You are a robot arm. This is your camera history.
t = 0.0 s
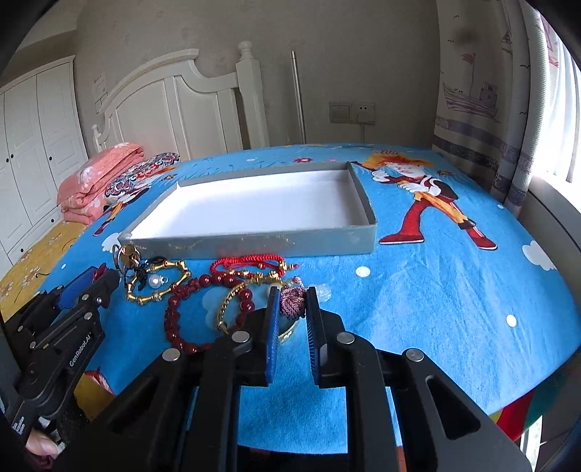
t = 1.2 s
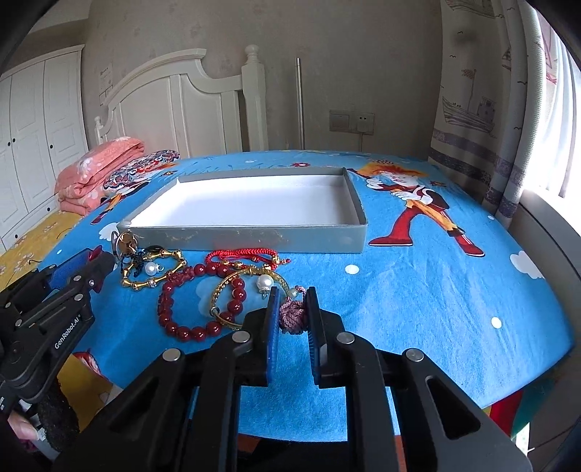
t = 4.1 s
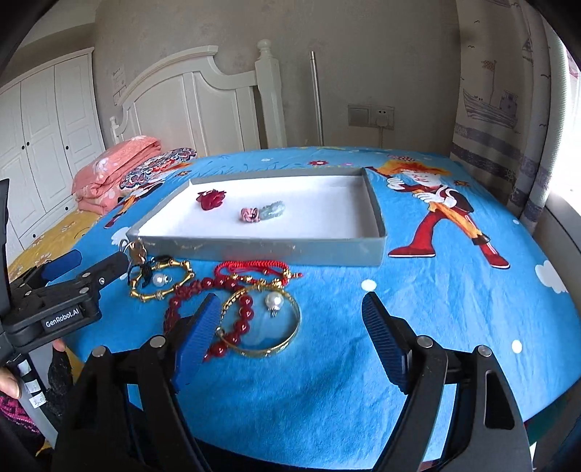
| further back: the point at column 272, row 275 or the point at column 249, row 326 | The point at column 272, row 275 |
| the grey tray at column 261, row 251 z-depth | 199 millimetres |
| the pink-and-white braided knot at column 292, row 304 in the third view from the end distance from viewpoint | 113 millimetres |
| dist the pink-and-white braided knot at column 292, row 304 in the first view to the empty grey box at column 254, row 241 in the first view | 99 millimetres |
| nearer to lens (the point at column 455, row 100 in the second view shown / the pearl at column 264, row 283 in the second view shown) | The pearl at column 264, row 283 in the second view shown |
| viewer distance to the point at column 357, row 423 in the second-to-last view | 38 millimetres |
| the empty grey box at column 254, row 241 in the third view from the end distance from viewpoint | 200 millimetres |
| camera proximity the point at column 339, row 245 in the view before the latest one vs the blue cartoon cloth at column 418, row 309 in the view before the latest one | The blue cartoon cloth at column 418, row 309 in the view before the latest one |
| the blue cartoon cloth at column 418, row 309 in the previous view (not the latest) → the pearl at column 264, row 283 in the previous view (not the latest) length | 127 millimetres |
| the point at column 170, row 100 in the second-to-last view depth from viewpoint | 874 millimetres |
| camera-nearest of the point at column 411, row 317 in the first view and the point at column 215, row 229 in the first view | The point at column 411, row 317 in the first view |
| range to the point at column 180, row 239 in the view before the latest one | 220 millimetres |
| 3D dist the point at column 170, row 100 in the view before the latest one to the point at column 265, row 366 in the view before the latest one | 1279 millimetres |
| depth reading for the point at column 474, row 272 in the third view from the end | 160 millimetres |
